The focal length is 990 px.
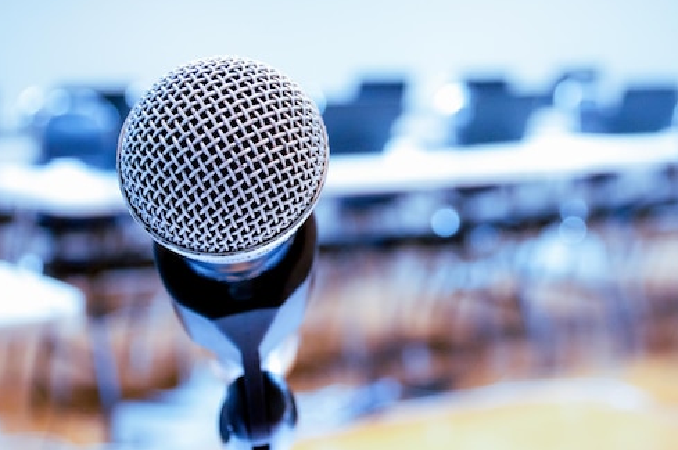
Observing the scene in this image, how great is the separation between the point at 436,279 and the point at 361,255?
0.88m

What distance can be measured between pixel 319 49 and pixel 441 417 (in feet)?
20.6

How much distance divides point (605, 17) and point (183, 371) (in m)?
6.49

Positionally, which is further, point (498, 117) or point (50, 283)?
point (498, 117)

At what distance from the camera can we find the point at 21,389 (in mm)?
3759

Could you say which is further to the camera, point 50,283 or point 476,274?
point 476,274

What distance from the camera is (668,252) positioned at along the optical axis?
6282 mm

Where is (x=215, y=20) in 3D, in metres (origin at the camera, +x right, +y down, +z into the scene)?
(-0.90, -1.50, 7.23)

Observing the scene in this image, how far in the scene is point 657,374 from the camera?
367cm

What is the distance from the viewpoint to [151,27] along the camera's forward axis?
277 inches

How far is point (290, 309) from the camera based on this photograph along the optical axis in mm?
463

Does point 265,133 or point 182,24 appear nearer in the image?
point 265,133

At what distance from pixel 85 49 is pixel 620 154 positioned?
4.11 meters

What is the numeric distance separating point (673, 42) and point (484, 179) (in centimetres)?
661

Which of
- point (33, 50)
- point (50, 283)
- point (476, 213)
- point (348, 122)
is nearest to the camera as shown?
point (50, 283)

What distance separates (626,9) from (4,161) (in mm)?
5882

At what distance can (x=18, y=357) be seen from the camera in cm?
412

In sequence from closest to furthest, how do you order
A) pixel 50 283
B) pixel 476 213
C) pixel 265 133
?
pixel 265 133
pixel 50 283
pixel 476 213

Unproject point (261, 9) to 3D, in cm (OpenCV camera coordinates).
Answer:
(-58, -162, 741)

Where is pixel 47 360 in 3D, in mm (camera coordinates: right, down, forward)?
(-990, 462, 3411)

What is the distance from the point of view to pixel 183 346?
13.4ft

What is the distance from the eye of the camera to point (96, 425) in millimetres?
3298

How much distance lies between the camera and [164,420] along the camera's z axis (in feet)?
10.9
